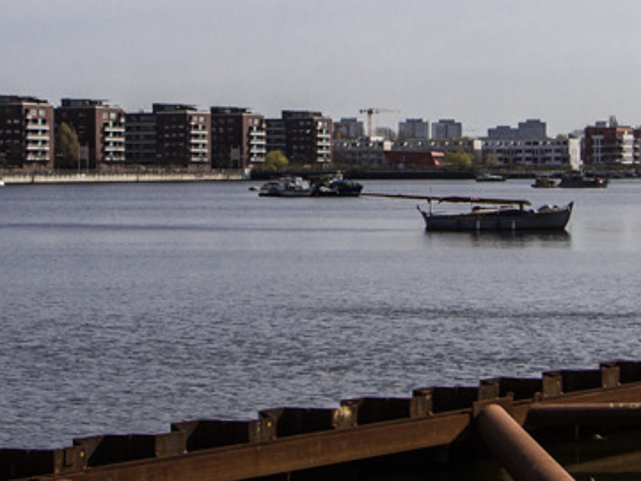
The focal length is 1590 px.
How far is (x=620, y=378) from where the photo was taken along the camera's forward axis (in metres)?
20.6

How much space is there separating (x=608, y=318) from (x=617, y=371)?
22.4m

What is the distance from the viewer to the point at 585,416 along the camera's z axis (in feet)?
60.9

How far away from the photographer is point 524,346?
116ft

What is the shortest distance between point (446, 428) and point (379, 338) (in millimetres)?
19205

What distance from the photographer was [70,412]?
2556 cm

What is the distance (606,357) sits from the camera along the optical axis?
1303 inches

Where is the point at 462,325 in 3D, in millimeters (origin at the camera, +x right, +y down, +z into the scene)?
(3632, 2172, 40288)

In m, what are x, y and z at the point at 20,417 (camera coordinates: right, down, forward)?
(-4.61, 2.75, 24.99)

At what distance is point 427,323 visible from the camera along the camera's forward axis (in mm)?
40753

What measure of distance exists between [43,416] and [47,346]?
10252 mm

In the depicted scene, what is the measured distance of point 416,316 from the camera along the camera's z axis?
4283cm

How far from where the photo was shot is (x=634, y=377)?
2091 centimetres

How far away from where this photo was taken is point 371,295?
50.3 m

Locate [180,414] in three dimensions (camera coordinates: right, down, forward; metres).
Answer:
(-2.19, 2.75, 25.40)

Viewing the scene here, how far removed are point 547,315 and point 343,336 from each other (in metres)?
8.26
